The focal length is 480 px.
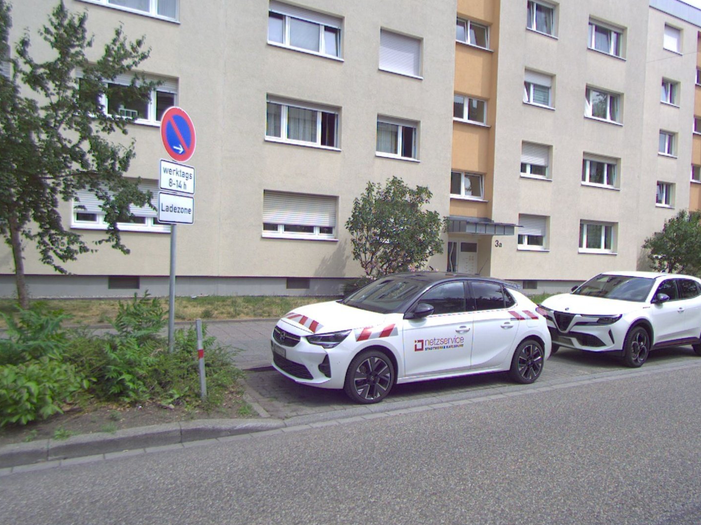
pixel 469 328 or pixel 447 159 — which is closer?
pixel 469 328

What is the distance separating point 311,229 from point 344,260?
1454 millimetres

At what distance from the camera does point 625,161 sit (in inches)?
864

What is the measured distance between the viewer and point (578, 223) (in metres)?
21.3

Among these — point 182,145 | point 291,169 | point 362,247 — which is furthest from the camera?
point 291,169

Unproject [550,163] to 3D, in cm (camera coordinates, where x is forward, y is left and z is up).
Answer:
(1981, -817, 387)

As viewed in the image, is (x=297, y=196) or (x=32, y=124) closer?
(x=32, y=124)

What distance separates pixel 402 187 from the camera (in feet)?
48.9

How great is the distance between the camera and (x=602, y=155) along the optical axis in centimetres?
2152

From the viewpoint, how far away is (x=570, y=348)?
8.98 meters

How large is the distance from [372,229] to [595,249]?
39.7 feet

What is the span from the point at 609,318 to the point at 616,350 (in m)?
0.53

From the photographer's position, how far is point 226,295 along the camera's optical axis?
513 inches

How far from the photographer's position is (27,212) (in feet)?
33.0

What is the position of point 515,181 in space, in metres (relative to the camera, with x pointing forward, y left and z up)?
(18.97, -6.47, 3.05)

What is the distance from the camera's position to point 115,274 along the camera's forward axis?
514 inches

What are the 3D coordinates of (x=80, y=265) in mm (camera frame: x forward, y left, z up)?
(12417, 6906, -62)

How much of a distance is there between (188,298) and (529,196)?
1374 cm

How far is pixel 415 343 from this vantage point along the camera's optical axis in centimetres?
577

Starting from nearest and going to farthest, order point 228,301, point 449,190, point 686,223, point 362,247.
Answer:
point 228,301 < point 362,247 < point 449,190 < point 686,223

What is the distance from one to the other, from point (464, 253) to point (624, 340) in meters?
11.1

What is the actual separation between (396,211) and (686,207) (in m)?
22.7

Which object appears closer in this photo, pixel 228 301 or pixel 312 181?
pixel 228 301
